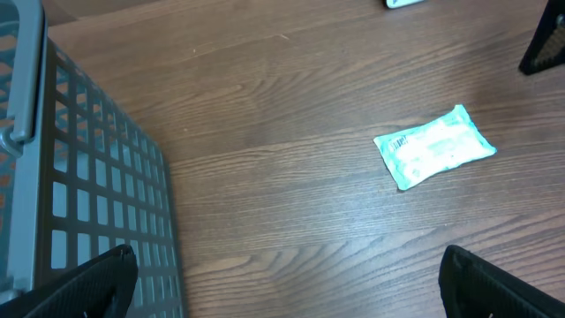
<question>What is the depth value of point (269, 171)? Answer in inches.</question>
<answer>17.3in</answer>
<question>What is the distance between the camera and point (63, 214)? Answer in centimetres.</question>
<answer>20.6cm</answer>
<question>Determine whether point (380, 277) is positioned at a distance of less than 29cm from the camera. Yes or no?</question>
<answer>no</answer>
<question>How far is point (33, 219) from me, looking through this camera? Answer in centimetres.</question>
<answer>16.7cm</answer>
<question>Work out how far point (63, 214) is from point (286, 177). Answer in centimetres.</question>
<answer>28.0cm</answer>
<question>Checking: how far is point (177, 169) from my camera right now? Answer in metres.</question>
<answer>0.465m</answer>
